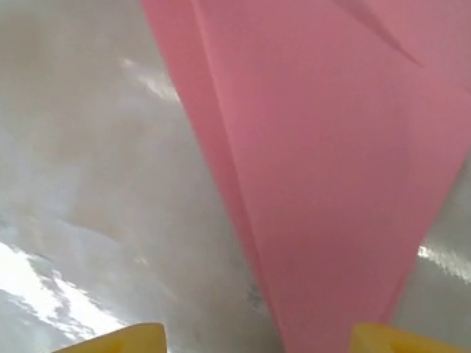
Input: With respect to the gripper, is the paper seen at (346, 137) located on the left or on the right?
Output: Right
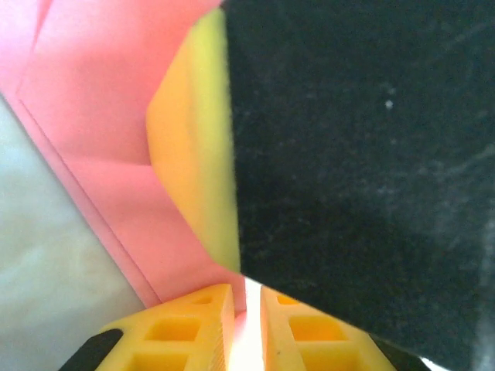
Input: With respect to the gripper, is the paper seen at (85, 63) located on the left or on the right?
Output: Left
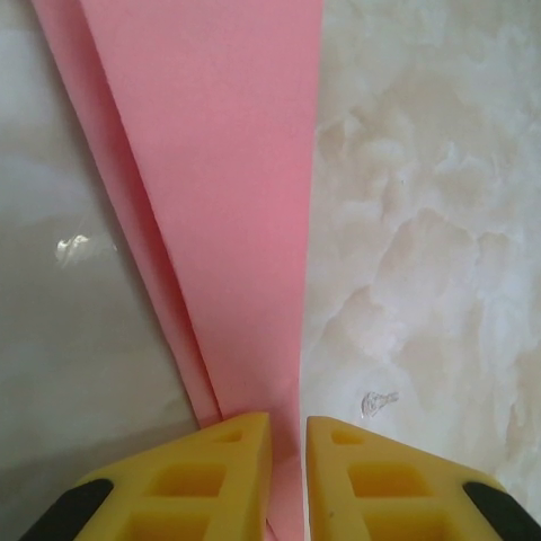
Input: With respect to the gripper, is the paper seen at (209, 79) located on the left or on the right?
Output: Left
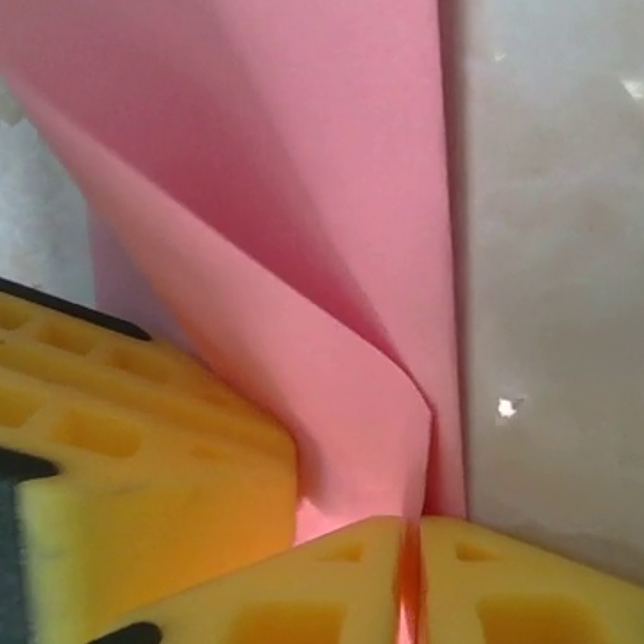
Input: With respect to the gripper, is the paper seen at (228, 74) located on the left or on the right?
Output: Left
